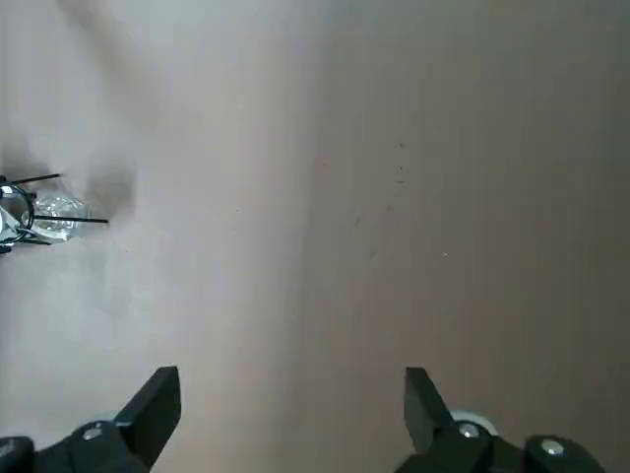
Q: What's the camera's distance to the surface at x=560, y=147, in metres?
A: Approx. 0.567 m
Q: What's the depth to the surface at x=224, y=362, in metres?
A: Approx. 0.628 m
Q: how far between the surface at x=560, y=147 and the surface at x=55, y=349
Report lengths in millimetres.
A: Approx. 880 mm
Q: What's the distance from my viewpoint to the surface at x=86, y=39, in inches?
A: Approx. 23.9 in
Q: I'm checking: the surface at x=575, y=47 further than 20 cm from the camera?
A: Yes
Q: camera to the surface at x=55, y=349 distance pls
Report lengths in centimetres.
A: Approx. 64.8 cm
